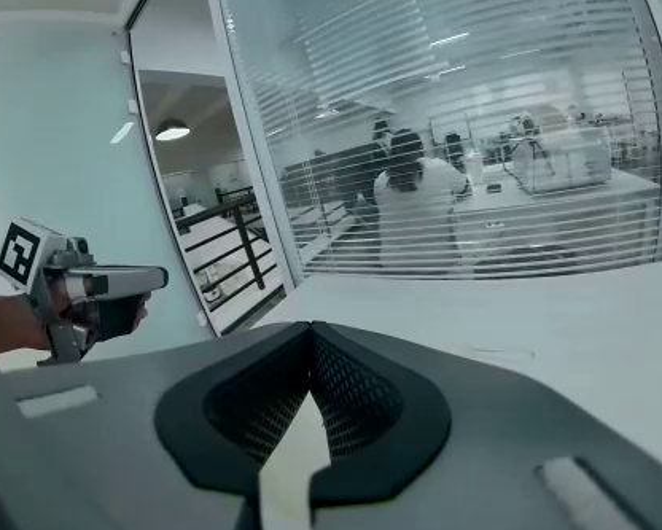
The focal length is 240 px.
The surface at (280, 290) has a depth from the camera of 228.1 cm.
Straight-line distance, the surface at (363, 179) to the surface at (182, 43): 191.7 cm.
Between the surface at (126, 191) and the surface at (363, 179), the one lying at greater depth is the surface at (126, 191).
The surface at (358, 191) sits 60.1 cm from the camera.
